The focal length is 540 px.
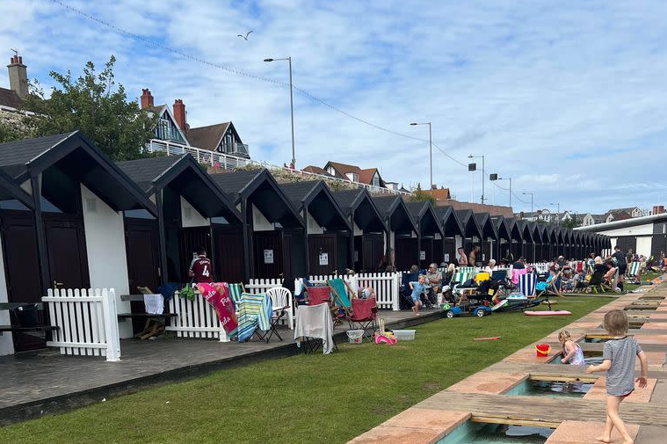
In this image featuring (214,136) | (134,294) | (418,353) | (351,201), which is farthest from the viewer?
(214,136)

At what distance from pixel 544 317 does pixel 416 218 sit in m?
7.68

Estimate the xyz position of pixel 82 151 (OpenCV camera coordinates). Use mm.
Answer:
(-4168, -1165, 9067)

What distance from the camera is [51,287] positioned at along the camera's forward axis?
849cm

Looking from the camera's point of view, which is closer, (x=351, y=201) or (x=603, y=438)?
(x=603, y=438)

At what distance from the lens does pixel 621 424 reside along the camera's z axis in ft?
13.5

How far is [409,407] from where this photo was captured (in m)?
5.66

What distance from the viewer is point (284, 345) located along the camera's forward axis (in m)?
9.15

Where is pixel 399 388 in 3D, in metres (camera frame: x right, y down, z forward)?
(0.79, 1.99, 6.48)

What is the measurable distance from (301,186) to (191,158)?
15.5 ft

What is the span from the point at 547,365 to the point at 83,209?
26.8ft

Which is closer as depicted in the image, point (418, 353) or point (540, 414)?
point (540, 414)

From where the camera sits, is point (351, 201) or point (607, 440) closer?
point (607, 440)

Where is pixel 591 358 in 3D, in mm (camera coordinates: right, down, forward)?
(3985, 2101, 8324)

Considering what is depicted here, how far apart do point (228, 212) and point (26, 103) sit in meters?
20.7

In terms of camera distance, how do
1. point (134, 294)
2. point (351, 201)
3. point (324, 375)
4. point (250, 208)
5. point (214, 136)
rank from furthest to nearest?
point (214, 136)
point (351, 201)
point (250, 208)
point (134, 294)
point (324, 375)

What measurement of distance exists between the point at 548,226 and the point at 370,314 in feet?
105

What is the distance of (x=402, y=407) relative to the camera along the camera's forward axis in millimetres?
5671

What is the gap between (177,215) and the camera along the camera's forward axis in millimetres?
12167

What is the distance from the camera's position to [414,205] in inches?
846

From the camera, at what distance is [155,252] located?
11418 millimetres

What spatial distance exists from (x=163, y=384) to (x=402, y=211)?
13947 mm

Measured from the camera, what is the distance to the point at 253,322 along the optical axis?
374 inches
